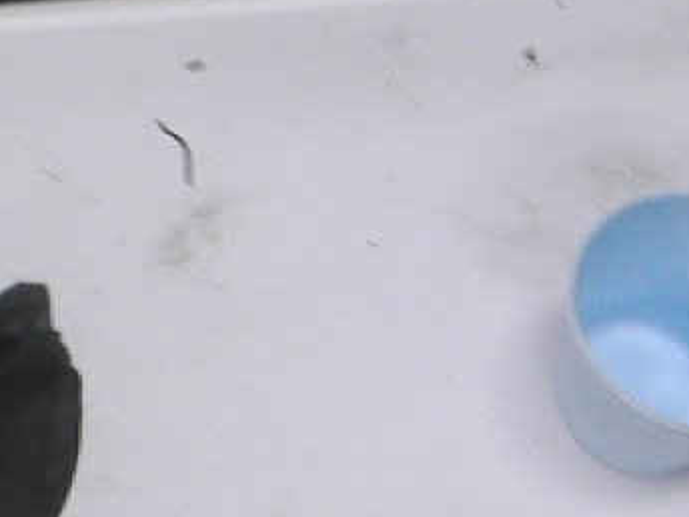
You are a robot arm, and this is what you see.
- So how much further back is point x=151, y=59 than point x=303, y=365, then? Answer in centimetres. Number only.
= 6.5
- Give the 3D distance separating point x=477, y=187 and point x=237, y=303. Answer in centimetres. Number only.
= 10.6
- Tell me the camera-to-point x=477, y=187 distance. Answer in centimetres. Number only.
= 39.6
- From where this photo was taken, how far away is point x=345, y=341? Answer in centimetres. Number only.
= 36.7
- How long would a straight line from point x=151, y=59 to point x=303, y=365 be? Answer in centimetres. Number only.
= 15.7
